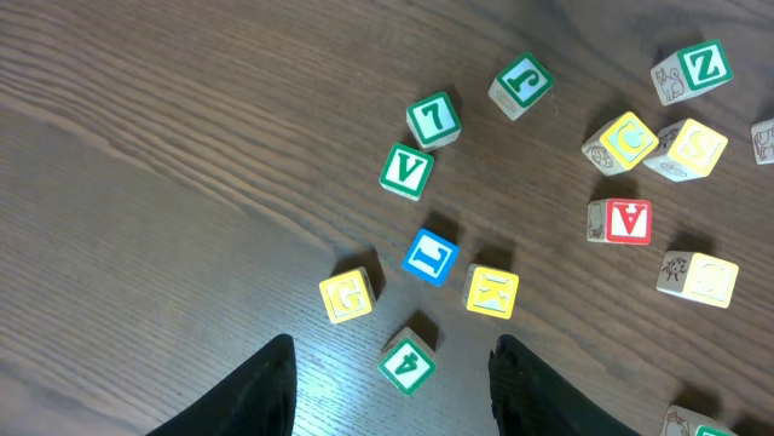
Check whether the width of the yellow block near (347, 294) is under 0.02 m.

no

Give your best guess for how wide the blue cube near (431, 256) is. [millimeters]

30 mm

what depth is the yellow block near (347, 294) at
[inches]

11 in

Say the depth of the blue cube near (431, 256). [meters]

0.26 m

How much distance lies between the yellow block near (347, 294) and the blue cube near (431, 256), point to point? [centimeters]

6 cm

